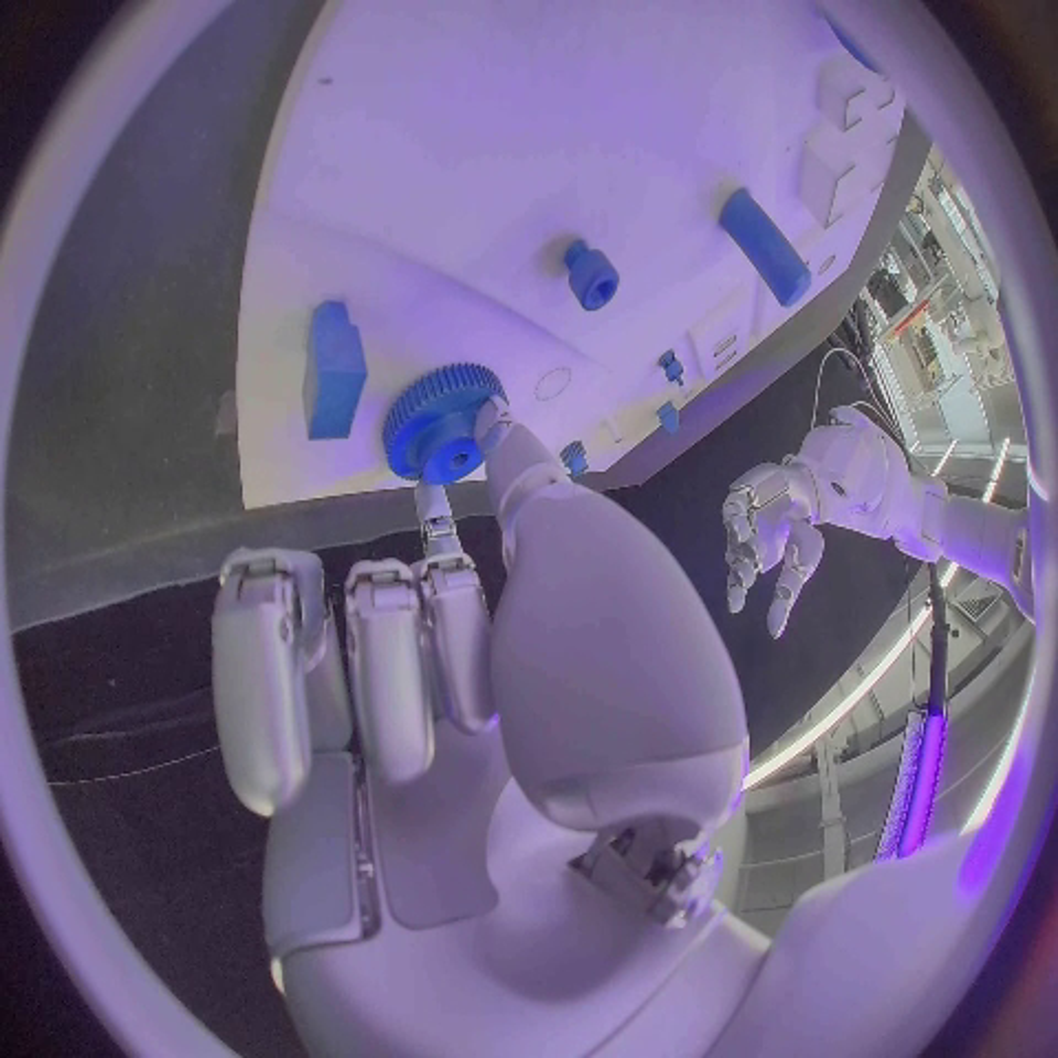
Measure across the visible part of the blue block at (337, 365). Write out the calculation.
Actual size ≈ 3.2 cm
Edge pixels: (337, 300), (337, 439)
Size in the image = 439 - 300 = 139 px
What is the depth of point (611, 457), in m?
0.373
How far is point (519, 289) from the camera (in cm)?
8.2
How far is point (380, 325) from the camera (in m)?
0.080
